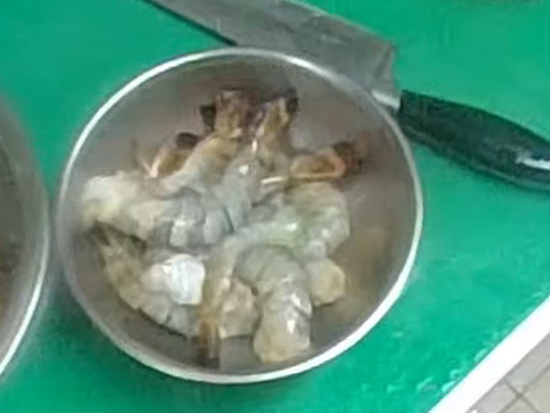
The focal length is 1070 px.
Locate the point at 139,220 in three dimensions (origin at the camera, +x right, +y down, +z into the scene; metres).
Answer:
(-0.065, 0.007, 0.513)

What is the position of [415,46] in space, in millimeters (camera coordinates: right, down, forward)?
(82, -92, 631)

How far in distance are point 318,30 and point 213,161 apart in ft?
0.382

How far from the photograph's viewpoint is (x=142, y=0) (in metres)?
0.630

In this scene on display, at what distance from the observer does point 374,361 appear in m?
0.547

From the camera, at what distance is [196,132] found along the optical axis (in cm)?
58.1

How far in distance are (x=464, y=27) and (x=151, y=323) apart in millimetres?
256

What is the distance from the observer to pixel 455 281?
22.24 inches

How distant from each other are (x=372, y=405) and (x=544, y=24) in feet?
0.810

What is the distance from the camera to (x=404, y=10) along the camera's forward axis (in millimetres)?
639

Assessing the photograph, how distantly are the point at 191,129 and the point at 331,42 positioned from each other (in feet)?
0.343

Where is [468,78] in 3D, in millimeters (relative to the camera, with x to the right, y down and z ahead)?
(111, -73, 621)

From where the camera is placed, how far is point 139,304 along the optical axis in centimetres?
53.3

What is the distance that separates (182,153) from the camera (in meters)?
0.572

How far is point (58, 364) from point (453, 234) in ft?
0.713

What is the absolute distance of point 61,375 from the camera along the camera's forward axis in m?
0.543

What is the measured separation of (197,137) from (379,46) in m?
0.122

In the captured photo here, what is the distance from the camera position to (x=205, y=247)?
20.64 inches
